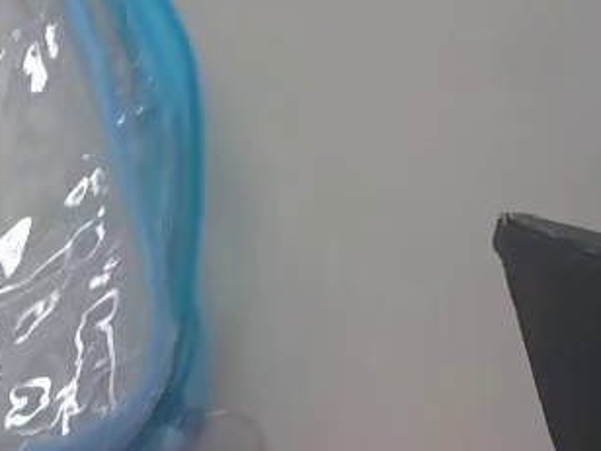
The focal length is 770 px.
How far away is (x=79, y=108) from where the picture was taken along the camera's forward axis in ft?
0.729

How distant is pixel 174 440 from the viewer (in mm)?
178

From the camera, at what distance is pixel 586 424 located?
8.6 cm

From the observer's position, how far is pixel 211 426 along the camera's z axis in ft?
0.583

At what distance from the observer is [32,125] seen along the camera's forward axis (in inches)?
8.74

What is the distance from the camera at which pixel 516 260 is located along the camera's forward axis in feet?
0.335
